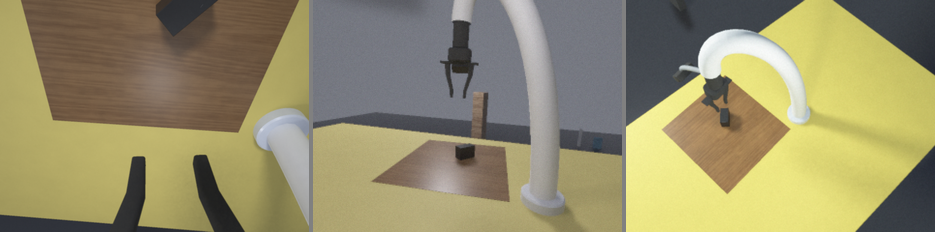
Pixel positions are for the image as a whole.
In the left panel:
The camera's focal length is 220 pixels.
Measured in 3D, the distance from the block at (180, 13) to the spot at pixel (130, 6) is 7cm.
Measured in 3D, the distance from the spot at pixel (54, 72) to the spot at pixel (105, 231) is 247cm.
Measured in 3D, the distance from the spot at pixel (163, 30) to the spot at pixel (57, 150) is 32cm.
